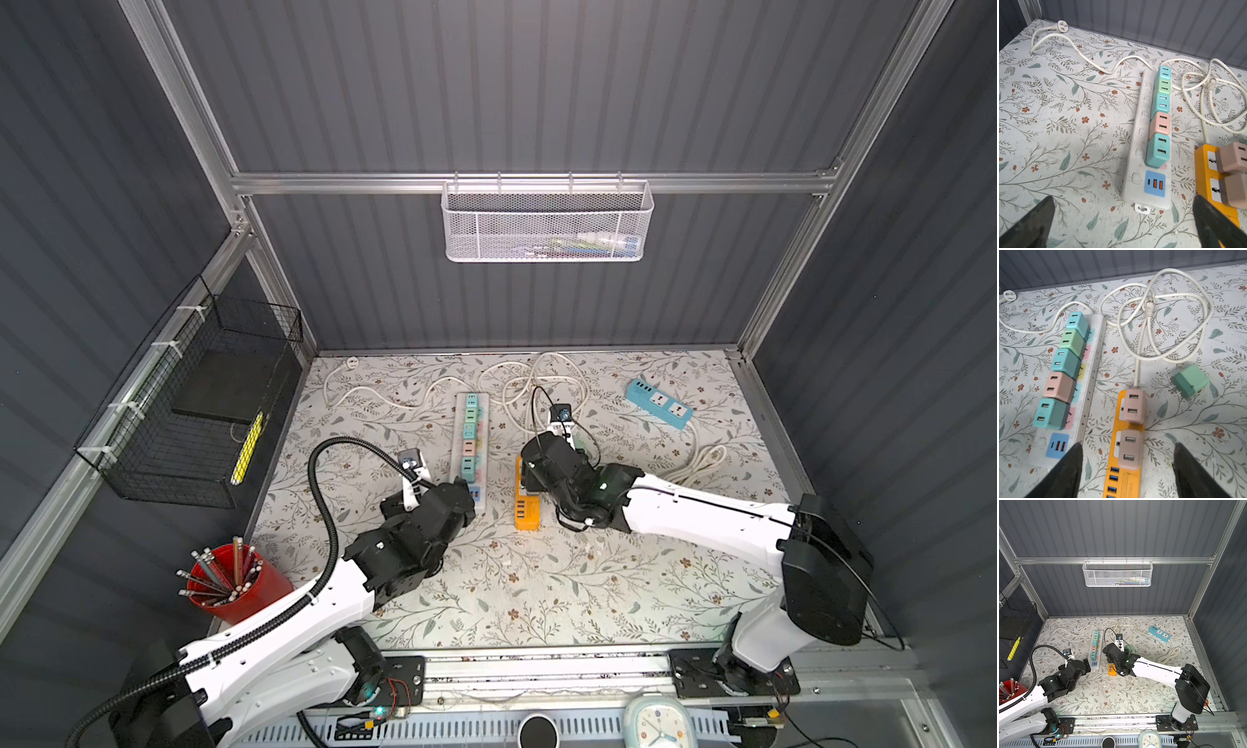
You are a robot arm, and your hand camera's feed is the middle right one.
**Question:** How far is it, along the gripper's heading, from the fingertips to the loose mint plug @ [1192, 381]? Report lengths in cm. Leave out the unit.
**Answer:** 14.3

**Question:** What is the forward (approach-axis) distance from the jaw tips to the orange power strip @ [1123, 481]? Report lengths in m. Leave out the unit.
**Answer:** 0.047

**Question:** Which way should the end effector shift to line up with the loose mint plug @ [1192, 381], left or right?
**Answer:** right

